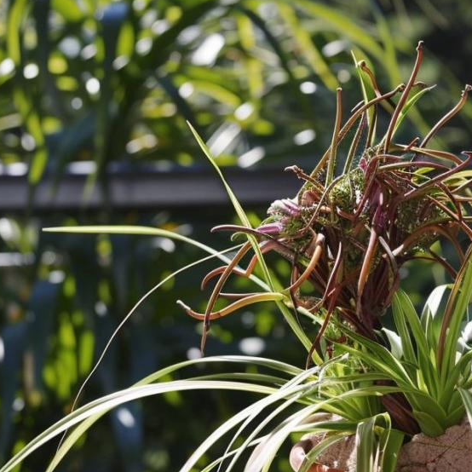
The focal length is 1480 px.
What's the range from the camera to the reddish brown stalk at <402, 98>, in cm? Digits only.
86.4
